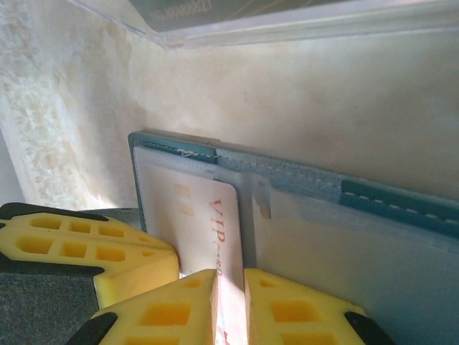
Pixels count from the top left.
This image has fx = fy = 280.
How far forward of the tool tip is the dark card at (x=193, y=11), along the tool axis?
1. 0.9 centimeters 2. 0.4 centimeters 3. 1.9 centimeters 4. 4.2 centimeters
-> 3
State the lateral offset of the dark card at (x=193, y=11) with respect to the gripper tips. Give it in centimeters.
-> 1.0 centimeters to the left
